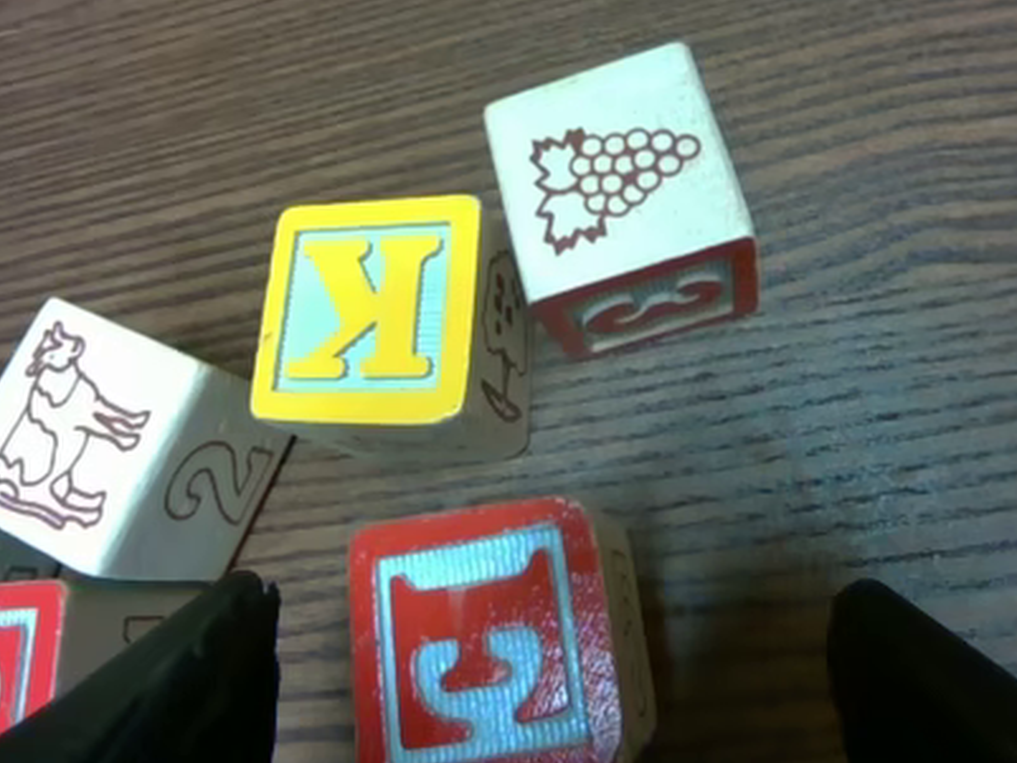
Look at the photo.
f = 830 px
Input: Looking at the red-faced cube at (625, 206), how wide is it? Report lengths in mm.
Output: Close to 29 millimetres.
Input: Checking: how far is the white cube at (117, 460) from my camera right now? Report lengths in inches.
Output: Maybe 4.2 inches.
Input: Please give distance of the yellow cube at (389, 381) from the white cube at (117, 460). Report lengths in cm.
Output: About 3.8 centimetres.
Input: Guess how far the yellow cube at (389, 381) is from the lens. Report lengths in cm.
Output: About 10.3 centimetres.
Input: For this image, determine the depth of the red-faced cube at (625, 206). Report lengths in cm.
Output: It's about 10.5 centimetres away.
